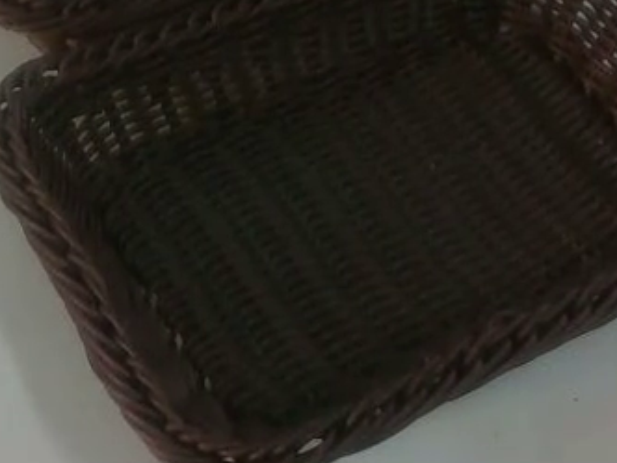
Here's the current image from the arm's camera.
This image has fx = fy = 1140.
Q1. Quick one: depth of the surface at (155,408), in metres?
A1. It's about 0.367 m away.

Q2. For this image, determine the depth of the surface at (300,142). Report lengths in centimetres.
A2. It's 49.6 cm away.

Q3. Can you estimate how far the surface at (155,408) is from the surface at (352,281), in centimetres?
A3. Best guess: 12.1 cm.

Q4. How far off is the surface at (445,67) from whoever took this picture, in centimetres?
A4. 52.9 cm.

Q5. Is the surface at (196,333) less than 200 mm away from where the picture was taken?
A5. nope

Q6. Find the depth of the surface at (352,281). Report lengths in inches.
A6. The camera is 18.1 in from the surface at (352,281).

